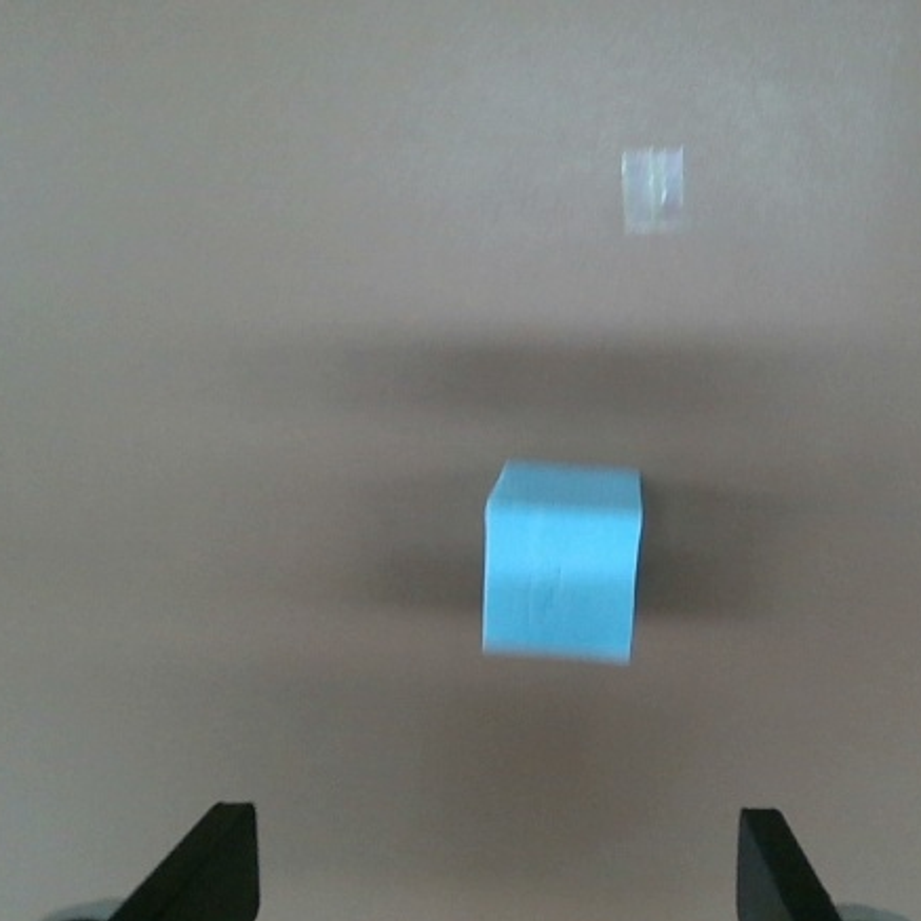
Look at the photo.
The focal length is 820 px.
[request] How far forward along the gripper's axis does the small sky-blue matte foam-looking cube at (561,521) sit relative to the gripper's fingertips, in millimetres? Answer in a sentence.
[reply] The approach-axis offset between the TCP and the small sky-blue matte foam-looking cube at (561,521) is 148 millimetres.
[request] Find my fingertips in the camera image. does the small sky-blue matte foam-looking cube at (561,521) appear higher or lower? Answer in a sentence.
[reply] In the camera image, the small sky-blue matte foam-looking cube at (561,521) appears higher than the fingertips.
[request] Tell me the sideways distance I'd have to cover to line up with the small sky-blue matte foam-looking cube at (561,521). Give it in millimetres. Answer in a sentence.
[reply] Measured sideways from the fingers, the position of the small sky-blue matte foam-looking cube at (561,521) is 14 millimetres to the right.
